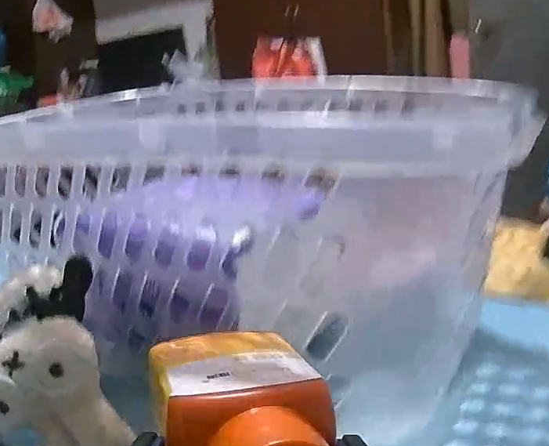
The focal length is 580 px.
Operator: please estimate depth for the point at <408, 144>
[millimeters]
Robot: 153 millimeters
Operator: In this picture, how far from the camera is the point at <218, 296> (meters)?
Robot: 0.216 meters
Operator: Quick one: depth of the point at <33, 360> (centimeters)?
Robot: 18.3 centimeters
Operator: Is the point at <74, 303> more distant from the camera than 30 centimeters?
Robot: No
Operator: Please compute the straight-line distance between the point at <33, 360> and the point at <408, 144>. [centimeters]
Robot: 13.9 centimeters
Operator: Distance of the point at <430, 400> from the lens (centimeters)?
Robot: 21.4 centimeters
